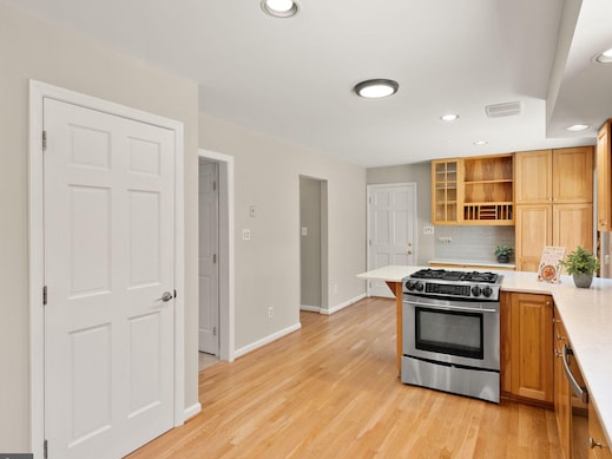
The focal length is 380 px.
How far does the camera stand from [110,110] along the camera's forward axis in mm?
2174

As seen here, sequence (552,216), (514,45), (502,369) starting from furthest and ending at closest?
(552,216) → (502,369) → (514,45)

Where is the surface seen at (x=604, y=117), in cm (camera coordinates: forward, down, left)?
(238, -75, -199)

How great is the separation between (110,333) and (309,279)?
384 cm

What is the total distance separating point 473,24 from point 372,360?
3.05 m

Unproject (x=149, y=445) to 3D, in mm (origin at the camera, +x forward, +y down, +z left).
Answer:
(2389, 1332, 961)

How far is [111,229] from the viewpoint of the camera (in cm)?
219

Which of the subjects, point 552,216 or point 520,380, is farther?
point 552,216

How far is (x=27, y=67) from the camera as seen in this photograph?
187 centimetres

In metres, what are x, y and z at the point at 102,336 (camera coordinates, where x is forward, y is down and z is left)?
(2.16, 0.60, 1.13)

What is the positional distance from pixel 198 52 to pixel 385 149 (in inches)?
125

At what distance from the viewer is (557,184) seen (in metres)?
4.73

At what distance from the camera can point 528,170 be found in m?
4.90

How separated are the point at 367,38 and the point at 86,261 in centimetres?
192

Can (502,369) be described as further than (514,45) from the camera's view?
Yes

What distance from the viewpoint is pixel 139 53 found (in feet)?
7.44

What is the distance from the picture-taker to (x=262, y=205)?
428cm

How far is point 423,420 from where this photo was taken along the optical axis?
260 cm

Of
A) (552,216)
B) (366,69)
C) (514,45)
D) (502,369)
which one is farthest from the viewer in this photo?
(552,216)

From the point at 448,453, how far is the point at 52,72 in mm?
3019

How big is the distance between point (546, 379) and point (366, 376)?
1431 mm

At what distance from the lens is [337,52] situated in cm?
217

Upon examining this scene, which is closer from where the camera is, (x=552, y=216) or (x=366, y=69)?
(x=366, y=69)
